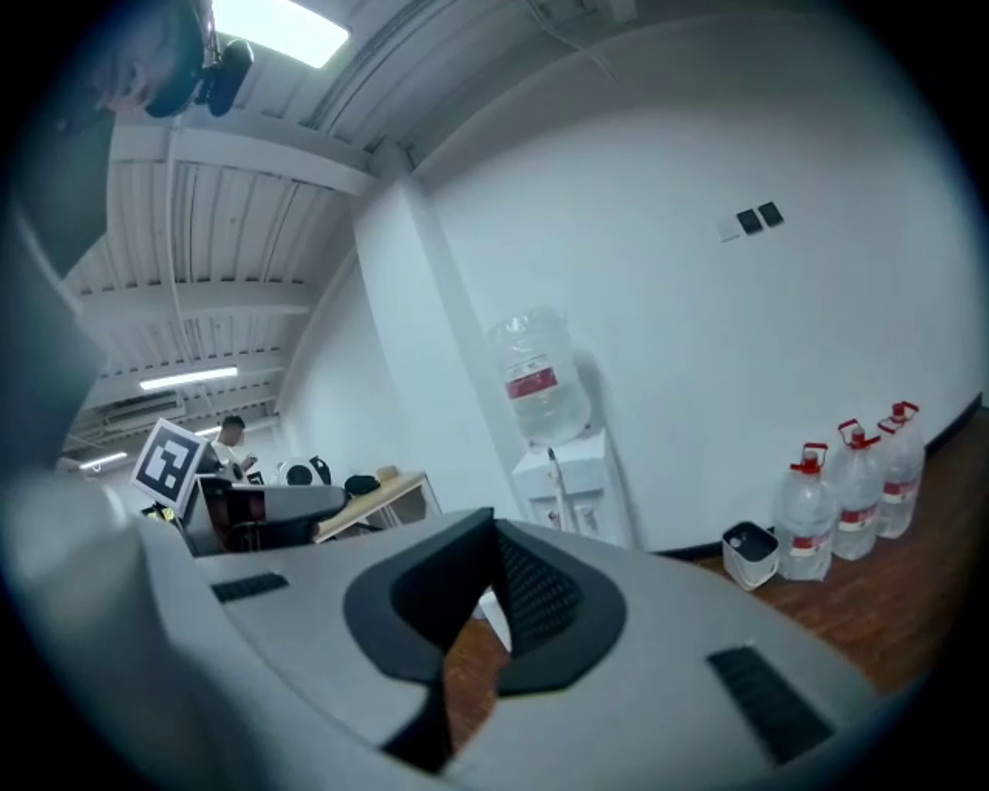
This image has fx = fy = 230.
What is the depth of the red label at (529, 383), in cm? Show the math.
Physical size ≈ 15.2 cm
Endpoints: (509, 391), (554, 375)
Size in the image = √((554 - 509)² + (391 - 375)²) = 48 px
Depth = focal length × physical size / size in the image = 230 × 15.2 / 48 = 72.8 cm
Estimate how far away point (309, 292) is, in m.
2.21
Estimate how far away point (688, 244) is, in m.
0.67
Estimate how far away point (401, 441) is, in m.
1.83
